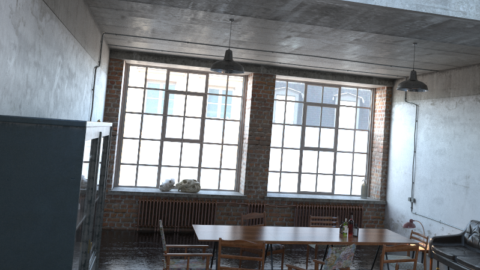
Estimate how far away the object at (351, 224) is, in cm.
791.3
